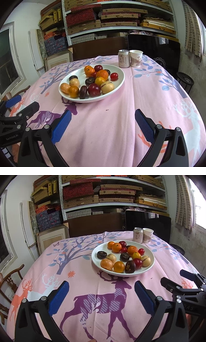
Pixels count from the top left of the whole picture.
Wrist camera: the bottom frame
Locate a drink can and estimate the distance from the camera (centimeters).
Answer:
(138, 237), 42.7 centimeters

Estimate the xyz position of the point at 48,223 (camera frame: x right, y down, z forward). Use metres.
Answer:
(-0.961, -0.627, 1.073)

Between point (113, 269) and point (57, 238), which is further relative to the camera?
point (57, 238)

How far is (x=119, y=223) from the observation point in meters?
1.11

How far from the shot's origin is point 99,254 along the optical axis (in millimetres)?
321

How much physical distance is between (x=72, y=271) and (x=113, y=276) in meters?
0.15

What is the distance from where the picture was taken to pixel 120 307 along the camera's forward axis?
0.17 meters

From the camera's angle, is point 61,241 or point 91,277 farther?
point 61,241

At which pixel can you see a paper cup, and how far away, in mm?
[147,237], 420 mm

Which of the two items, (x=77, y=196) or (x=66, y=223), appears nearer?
(x=77, y=196)

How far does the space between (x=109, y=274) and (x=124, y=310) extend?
131 mm

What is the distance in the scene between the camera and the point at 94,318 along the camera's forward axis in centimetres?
14.8

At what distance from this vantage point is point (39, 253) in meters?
1.16

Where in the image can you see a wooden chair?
[7, 281]

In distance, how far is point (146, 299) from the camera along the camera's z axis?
72mm

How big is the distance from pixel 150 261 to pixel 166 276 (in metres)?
0.09

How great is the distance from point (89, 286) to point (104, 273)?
6.9 centimetres

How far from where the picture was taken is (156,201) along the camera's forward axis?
0.89 meters

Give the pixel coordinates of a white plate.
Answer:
[103,249]

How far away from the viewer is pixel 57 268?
1.024 feet

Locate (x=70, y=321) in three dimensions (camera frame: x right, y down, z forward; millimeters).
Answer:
(-77, 151, 137)
